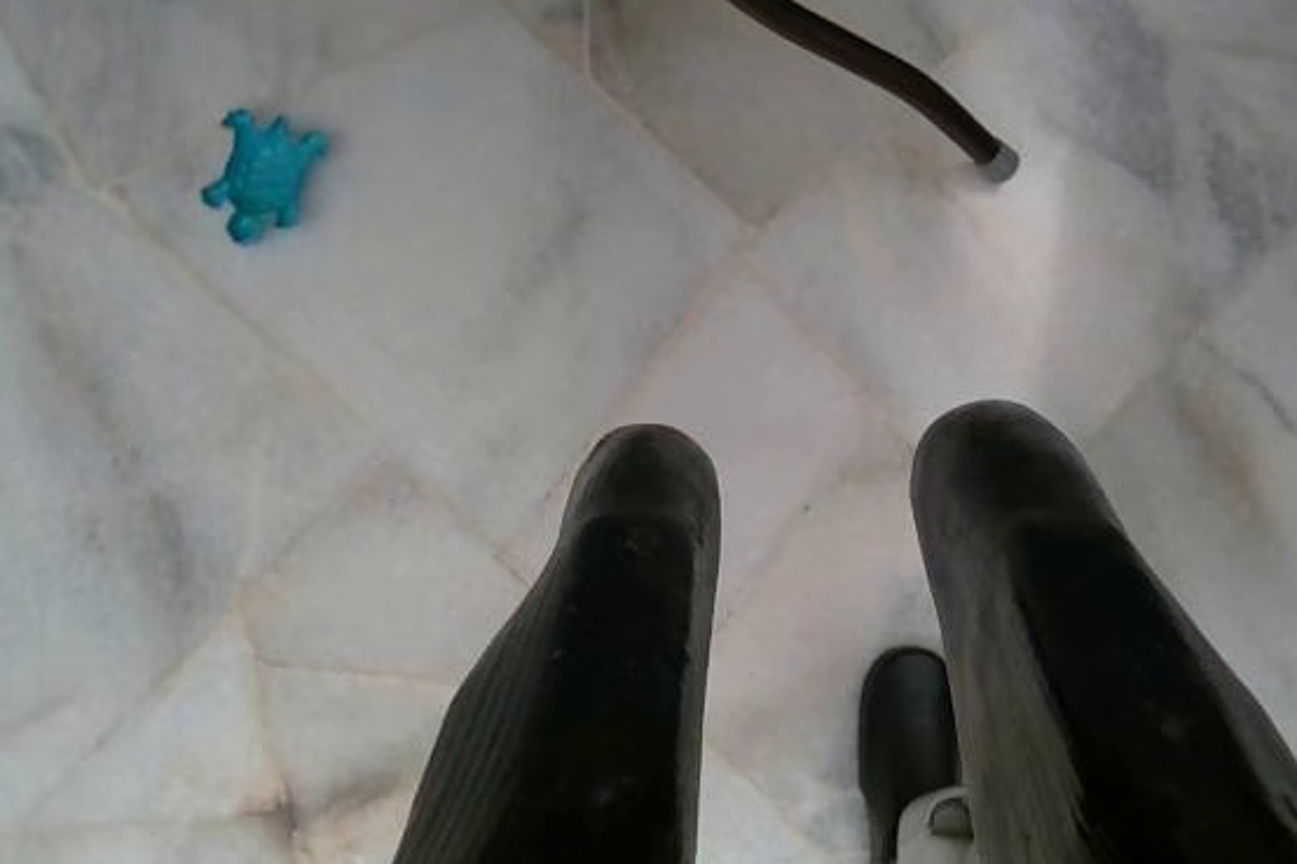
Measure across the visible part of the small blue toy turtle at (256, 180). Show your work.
Physical size ≈ 9.7 cm
Endpoints: (232, 242), (283, 116)
Size in the image = √((283 - 232)² + (242 - 116)²) = 136 px
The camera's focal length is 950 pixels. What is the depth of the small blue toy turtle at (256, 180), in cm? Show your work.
Depth = focal length × physical size / size in the image = 950 × 9.7 / 136 = 67.8 cm
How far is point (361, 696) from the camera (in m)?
0.639
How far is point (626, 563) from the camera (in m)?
0.079
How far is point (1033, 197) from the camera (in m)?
0.703
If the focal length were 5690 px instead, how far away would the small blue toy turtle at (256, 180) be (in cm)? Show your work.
Depth = focal length × physical size / size in the image = 5690 × 9.7 / 136 = 405.8 cm
